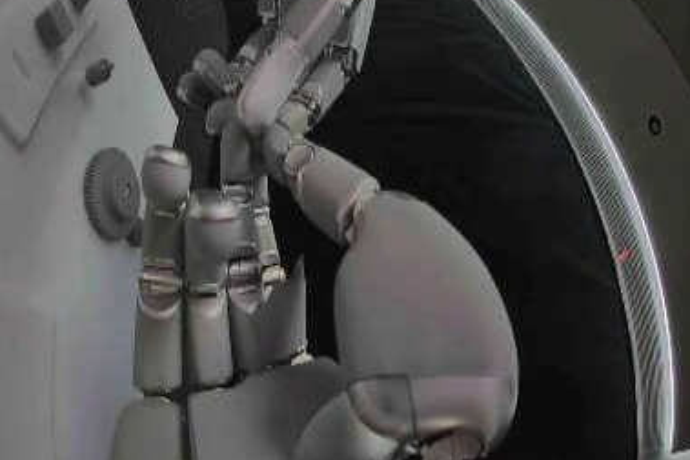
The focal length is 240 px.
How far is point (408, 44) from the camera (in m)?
1.103
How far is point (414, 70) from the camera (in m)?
1.014
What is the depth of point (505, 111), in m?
0.889
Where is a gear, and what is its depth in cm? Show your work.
Location: (110, 188)
Edge pixels: (111, 148), (111, 240)
Size in pixels = 240 - 148 = 92 px
True size: about 6.0 cm
Distance = focal length * true size / size in pixels = 240 * 6.0 / 92 = 15.7 cm
